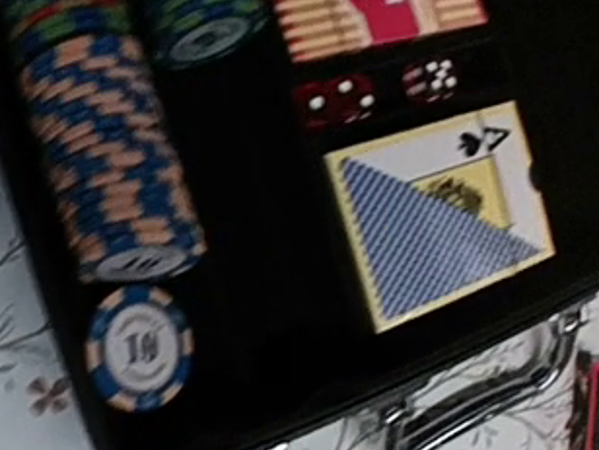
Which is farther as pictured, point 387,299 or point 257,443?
point 387,299

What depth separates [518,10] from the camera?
287mm

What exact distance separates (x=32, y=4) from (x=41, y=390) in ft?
0.41

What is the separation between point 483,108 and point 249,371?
0.450 ft

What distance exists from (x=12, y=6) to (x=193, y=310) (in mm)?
113

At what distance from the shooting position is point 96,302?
0.642ft

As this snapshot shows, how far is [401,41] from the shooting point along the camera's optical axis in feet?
0.80

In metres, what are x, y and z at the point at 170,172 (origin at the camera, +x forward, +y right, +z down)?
(0.189, -0.037, -0.015)

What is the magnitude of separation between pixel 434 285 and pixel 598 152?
113mm

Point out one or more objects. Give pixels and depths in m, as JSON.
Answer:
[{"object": "silver handle", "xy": [479, 394], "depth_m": 0.270}, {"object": "black case", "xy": [255, 345], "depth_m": 0.225}]

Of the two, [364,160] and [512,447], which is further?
[512,447]

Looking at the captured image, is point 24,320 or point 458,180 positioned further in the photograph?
point 458,180

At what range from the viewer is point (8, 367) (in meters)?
0.20

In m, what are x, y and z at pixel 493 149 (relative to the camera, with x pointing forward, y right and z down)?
(0.252, 0.076, -0.030)

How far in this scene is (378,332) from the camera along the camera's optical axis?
0.23 metres

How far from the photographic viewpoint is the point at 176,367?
20.9cm

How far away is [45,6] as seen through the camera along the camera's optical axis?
17.4 centimetres

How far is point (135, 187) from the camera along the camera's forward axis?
0.18m
